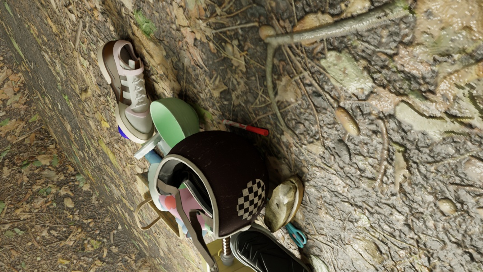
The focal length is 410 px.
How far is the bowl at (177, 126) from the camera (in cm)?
103.4
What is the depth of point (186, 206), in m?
1.001
